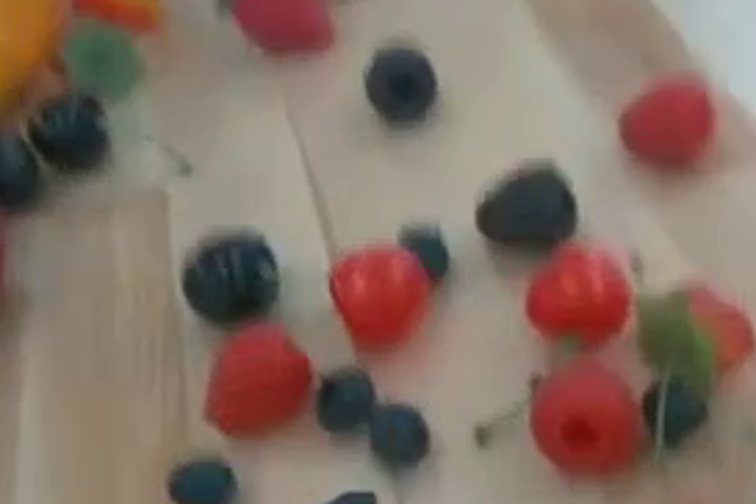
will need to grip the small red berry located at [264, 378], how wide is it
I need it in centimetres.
approx. 2.6 cm
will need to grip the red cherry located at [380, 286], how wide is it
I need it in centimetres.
approx. 2.3 cm
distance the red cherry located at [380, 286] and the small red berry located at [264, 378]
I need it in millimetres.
approx. 35 mm
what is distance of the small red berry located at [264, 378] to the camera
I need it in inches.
approx. 8.1 in
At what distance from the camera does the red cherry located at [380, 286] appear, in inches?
approx. 8.6 in
